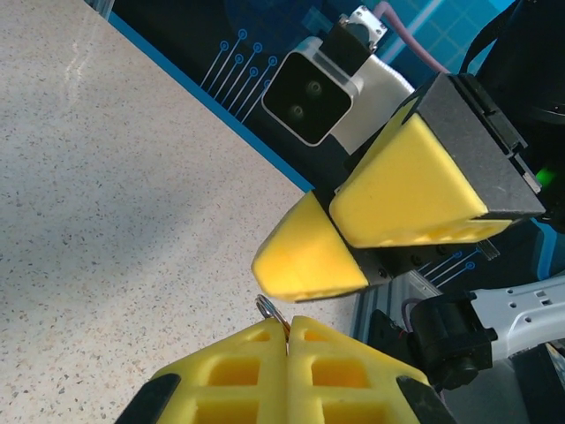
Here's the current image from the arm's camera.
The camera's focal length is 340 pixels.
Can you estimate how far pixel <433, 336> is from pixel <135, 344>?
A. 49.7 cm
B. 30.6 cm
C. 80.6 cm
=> B. 30.6 cm
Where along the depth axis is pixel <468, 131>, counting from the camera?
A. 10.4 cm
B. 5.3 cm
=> A. 10.4 cm
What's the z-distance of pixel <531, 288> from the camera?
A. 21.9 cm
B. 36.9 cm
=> B. 36.9 cm
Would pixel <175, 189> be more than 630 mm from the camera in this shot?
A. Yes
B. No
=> B. No
